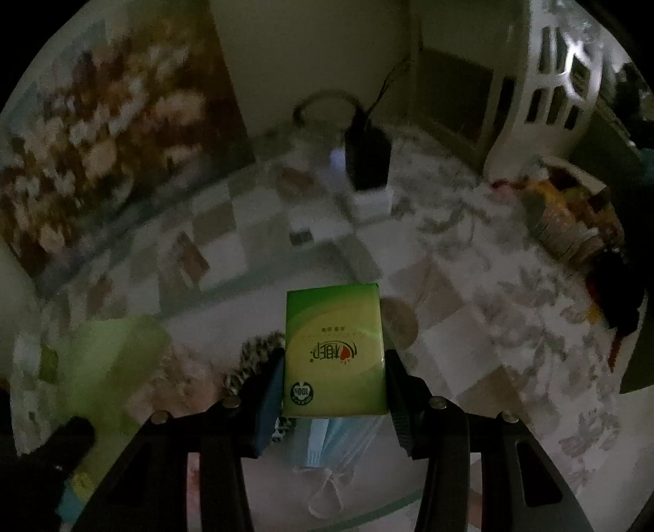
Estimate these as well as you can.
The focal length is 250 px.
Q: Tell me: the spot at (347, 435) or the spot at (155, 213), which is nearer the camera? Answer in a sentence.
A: It's the spot at (347, 435).
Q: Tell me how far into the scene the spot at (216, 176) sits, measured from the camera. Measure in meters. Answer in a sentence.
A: Its depth is about 0.364 m.
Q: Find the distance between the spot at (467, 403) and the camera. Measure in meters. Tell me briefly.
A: 0.187 m, roughly.
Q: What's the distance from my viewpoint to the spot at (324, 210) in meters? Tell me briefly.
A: Roughly 0.306 m from the viewpoint.
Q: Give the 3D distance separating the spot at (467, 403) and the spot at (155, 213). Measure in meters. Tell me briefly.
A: Close to 0.519 m.
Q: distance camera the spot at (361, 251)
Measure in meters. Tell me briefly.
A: 0.274 m or so.
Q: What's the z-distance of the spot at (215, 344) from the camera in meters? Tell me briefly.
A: Approximately 0.231 m.
